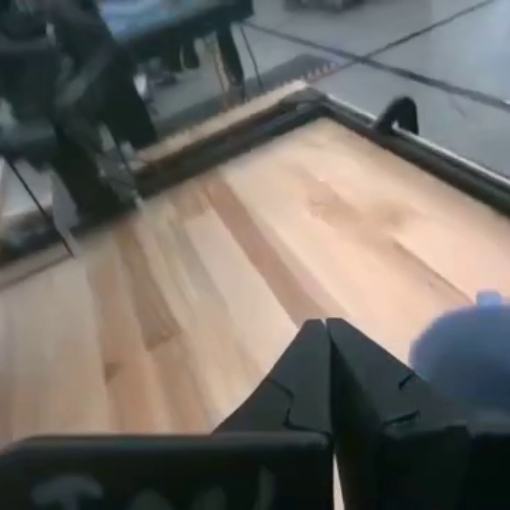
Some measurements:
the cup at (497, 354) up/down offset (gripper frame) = Down: 88 mm
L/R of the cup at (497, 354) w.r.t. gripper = Right
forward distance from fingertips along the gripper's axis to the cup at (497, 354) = 128 mm
